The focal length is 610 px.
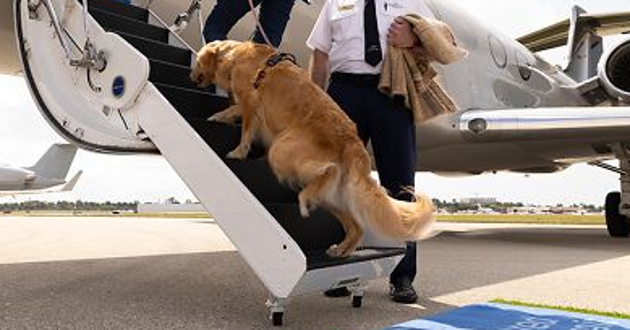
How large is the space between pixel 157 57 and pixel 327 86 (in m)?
1.15

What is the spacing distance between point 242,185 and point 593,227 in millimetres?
19154

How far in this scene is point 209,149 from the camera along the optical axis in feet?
9.22

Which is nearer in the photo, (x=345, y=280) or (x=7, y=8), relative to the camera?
(x=345, y=280)

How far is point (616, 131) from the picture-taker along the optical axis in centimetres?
911

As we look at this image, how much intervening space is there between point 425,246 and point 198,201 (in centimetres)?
649

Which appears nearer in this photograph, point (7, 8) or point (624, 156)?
point (7, 8)

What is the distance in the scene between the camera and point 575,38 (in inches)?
599

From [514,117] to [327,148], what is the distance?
6504mm

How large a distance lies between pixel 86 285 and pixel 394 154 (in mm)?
2152

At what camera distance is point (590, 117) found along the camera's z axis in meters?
8.80

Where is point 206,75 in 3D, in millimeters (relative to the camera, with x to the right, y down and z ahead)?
(-625, -517, 3462)

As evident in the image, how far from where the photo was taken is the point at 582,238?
11.8 metres

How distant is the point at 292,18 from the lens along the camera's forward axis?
238 inches

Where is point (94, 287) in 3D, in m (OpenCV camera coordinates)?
(-1.43, 0.80, 3.88)

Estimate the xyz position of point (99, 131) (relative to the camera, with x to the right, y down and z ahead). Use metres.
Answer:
(-1.23, -0.19, 3.37)

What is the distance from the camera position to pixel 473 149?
10.2 m

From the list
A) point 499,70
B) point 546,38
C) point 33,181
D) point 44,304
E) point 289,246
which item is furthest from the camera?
point 33,181

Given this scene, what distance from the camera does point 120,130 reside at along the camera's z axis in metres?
3.30

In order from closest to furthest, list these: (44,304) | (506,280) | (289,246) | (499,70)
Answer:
(289,246) → (44,304) → (506,280) → (499,70)

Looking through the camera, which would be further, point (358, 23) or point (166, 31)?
point (166, 31)

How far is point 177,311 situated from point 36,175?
42.8 m

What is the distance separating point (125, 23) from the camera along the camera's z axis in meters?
3.91
